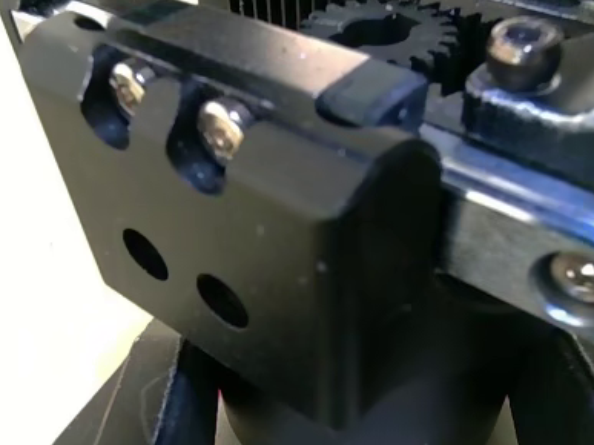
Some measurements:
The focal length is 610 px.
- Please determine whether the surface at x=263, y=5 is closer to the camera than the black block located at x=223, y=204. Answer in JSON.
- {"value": false}
